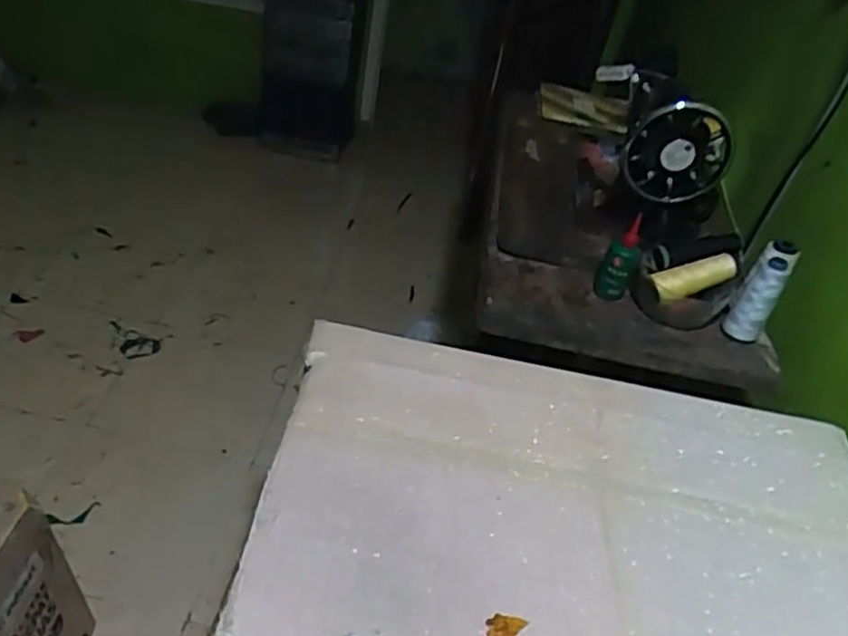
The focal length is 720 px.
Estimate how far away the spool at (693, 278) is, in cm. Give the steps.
Opposite edges: (654, 289), (737, 264)
True span ≈ 11.2 cm
Apparent span = √((737 - 654)² + (289 - 264)²) = 87 px
Depth = focal length × true span / apparent span = 720 × 11.2 / 87 = 92.7 cm
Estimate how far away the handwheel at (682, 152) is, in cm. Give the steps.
Opposite edges: (621, 153), (731, 152)
True span ≈ 14.9 cm
Apparent span = √((731 - 621)² + (153 - 152)²) = 110 px
Depth = focal length × true span / apparent span = 720 × 14.9 / 110 = 97.5 cm
